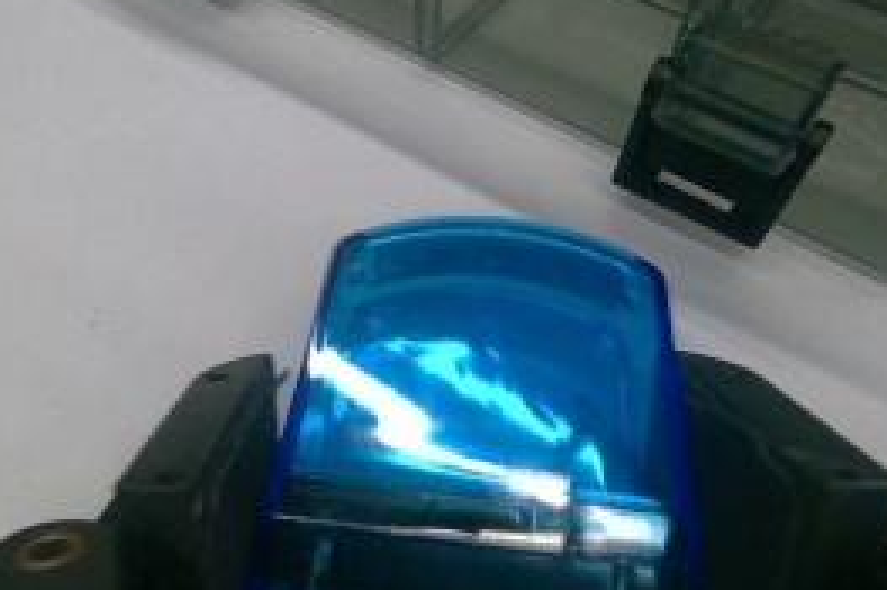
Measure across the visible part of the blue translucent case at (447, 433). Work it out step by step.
Physical size ≈ 4.3 cm
Edge pixels: (292, 415), (687, 461)
Size in the image = √((687 − 292)² + (461 − 415)²) = 398 px
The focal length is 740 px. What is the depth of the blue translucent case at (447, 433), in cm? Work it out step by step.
Depth = focal length × physical size ÷ size in the image = 740 × 4.3 ÷ 398 = 8.0 cm
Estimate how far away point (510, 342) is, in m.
0.086
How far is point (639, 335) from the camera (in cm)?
8.5
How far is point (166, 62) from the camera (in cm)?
15.1
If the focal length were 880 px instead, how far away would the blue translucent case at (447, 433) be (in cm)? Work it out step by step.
Depth = focal length × physical size ÷ size in the image = 880 × 4.3 ÷ 398 = 9.5 cm
